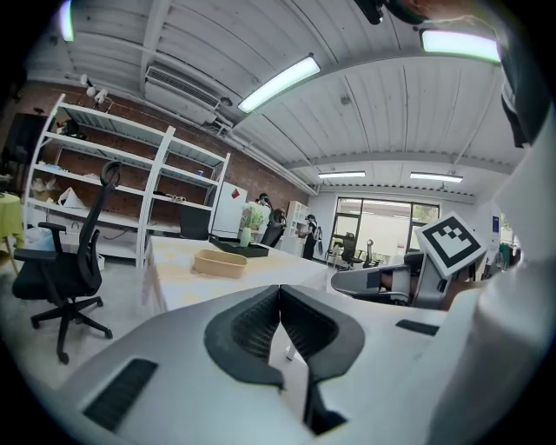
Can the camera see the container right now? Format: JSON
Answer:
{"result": true}
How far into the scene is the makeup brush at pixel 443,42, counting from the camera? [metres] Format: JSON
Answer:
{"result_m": null}
